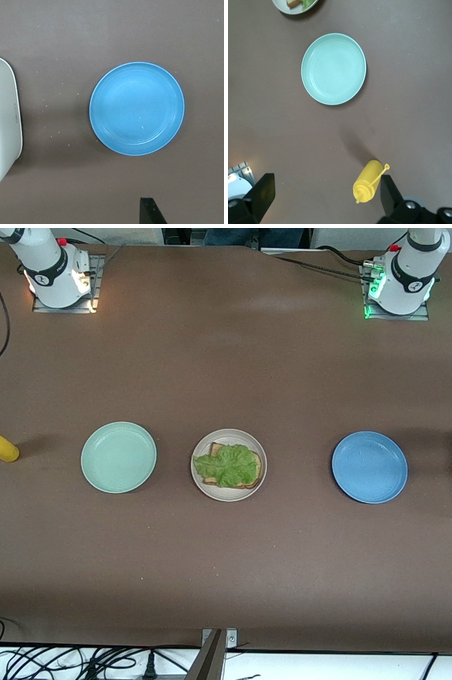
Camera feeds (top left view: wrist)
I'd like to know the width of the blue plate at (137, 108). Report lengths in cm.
About 20.1 centimetres.
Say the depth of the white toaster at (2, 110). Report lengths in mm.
About 434 millimetres.
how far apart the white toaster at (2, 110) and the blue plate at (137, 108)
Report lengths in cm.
About 27.9 centimetres.
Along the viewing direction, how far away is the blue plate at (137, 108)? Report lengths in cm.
About 55.3 centimetres.
